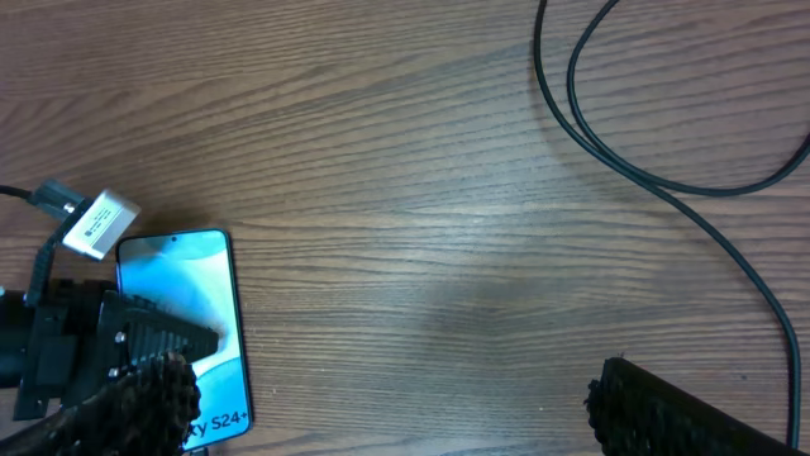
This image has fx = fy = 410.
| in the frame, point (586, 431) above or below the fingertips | below |
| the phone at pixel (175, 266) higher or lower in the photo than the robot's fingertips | higher |
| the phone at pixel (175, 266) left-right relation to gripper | left |
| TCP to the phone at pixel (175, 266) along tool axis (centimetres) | 19.4 |
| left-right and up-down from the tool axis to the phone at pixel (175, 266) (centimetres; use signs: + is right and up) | -17.1, -8.4 |
